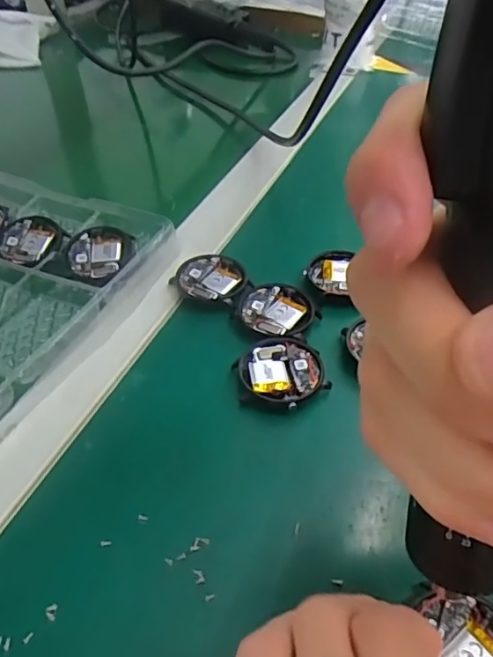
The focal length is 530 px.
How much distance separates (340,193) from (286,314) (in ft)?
1.598

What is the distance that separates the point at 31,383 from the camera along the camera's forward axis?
280mm

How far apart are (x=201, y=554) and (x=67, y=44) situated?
31.13 inches

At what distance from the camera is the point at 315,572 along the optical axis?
0.710 feet

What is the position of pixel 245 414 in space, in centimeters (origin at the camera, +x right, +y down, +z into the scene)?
(-0.1, 4.4, 27.0)

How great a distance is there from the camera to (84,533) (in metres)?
0.227

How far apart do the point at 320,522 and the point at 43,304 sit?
213 mm

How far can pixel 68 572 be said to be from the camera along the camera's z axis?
215mm

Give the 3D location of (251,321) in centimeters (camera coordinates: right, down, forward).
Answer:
(0.3, -0.4, 31.0)

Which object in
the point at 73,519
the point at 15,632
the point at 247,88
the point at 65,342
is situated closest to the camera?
the point at 15,632

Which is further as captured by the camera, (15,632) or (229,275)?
(229,275)

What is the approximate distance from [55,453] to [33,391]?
4.0 centimetres

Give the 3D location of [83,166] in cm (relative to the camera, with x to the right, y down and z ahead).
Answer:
(-29.1, -28.8, 94.3)

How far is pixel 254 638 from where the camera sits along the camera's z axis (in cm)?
15.9

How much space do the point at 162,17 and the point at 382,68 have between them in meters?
0.323

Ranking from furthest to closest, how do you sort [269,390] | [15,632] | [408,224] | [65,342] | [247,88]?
[247,88] > [65,342] > [269,390] > [15,632] > [408,224]

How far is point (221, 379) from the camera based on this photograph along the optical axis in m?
0.286

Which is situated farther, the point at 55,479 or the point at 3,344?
the point at 3,344

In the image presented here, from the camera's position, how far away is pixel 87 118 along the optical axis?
0.883 m

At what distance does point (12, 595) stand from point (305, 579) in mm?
117

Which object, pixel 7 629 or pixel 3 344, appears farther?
pixel 3 344

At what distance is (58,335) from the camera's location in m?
0.305

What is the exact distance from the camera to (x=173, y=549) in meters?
0.223
